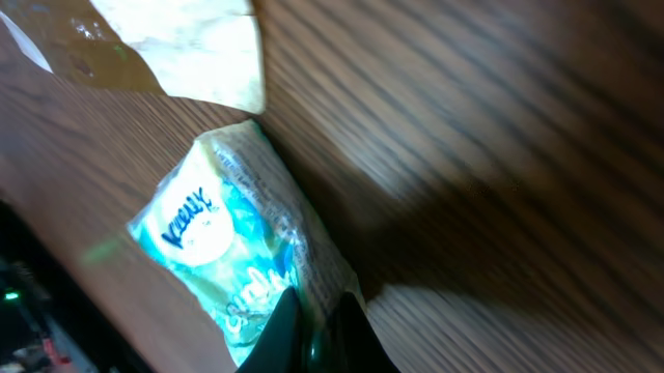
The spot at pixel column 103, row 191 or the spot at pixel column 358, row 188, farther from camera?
spot at pixel column 103, row 191

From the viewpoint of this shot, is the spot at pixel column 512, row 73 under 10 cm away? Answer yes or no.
Yes.

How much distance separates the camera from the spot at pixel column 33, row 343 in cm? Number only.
29.6

